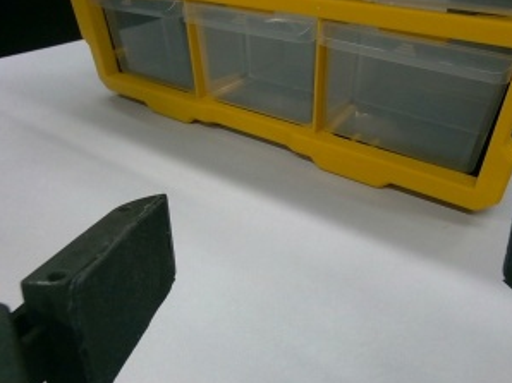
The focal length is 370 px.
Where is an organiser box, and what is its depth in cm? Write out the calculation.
Position in the image: (418, 88)
Opposite edges: (402, 153), (420, 37)
Span in pixels = √((420 − 402)² + (153 − 37)²) = 117 px
Real span ≈ 7.9 cm
Distance = focal length × real span ÷ span in pixels = 370 × 7.9 ÷ 117 = 25.0 cm
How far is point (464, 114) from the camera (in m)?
0.23
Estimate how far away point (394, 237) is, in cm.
22.8
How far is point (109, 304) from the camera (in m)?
0.07
